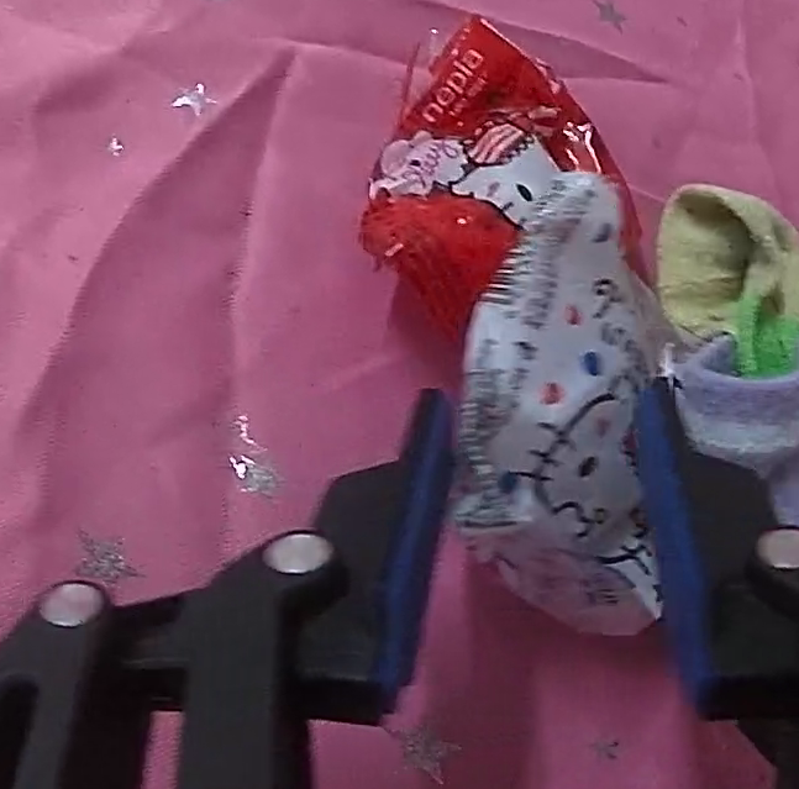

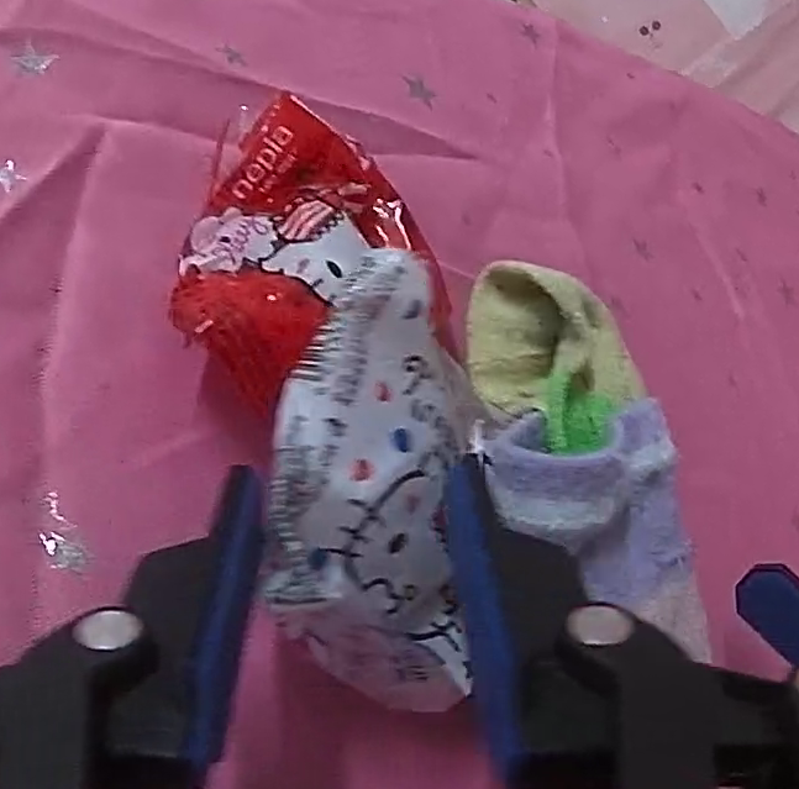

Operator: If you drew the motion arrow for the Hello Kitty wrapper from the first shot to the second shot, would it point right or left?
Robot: left
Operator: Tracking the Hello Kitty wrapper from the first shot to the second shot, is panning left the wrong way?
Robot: no
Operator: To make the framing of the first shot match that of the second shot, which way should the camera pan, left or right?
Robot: right
